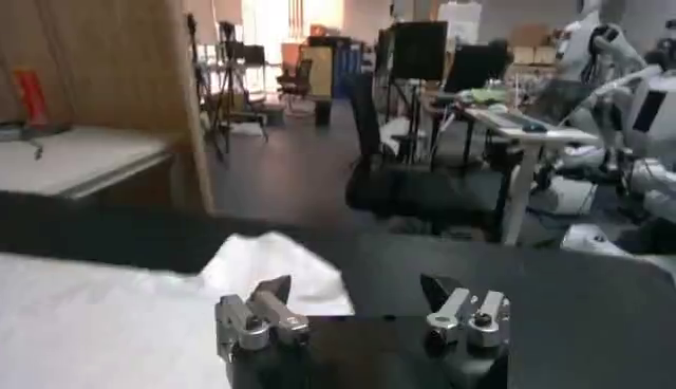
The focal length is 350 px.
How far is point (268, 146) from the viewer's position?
4.412 meters

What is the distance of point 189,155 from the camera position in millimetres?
1273

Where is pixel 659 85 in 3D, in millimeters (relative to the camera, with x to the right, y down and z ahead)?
(1277, -457, 1363)

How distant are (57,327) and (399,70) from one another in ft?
7.925

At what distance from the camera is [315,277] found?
19.07 inches

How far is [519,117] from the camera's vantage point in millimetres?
1683

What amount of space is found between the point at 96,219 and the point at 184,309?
35.8 centimetres

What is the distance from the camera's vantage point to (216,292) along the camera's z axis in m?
0.454

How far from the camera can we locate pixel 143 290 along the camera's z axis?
45.4 cm

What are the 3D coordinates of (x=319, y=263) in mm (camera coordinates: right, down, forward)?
(-31, 95, 516)

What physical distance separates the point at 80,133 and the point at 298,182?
206.5 cm

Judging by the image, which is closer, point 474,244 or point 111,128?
point 474,244

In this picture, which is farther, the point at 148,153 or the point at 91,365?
the point at 148,153

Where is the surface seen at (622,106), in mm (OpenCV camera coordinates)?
(1264, -417, 1523)

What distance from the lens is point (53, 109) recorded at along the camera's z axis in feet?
4.921

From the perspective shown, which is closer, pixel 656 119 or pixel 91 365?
pixel 91 365

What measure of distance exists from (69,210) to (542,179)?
184.9 cm

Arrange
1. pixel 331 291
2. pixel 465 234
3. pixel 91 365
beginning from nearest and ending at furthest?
pixel 91 365
pixel 331 291
pixel 465 234

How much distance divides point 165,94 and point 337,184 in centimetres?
203.5

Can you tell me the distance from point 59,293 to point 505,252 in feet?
2.131

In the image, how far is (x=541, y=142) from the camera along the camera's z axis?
1370 mm

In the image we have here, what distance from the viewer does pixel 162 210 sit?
0.682 metres

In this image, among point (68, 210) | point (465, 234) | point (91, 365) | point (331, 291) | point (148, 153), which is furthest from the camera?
point (465, 234)
